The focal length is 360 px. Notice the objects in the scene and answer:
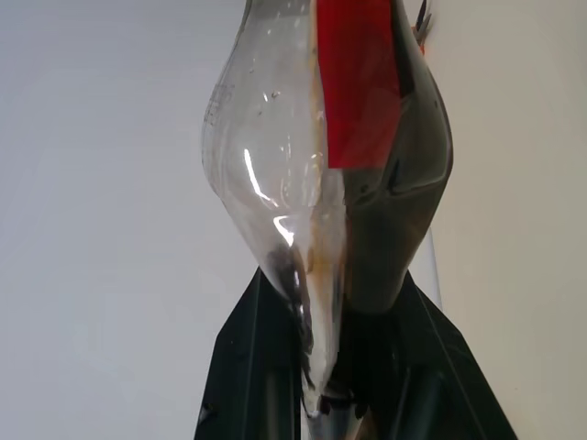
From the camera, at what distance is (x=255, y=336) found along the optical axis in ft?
0.200

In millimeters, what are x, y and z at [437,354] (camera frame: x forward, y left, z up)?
(60, -24, -22)

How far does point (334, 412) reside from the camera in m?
0.070

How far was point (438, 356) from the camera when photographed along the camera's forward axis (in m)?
0.060

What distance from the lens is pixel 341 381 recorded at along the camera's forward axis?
0.067m

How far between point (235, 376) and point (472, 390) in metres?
0.038

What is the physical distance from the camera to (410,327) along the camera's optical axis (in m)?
0.064

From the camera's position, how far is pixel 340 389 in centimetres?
6.8

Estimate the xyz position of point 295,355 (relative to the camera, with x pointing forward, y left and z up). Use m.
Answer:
(0.062, 0.000, -0.023)

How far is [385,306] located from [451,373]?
15 mm

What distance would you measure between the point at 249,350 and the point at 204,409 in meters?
0.011

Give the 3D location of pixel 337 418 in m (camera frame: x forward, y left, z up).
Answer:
(0.070, -0.009, -0.039)

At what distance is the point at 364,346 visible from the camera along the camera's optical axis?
0.067m

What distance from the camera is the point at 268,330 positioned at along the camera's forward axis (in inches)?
2.43

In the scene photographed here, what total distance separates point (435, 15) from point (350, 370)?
57.2 cm

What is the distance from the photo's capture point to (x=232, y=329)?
6.4 centimetres
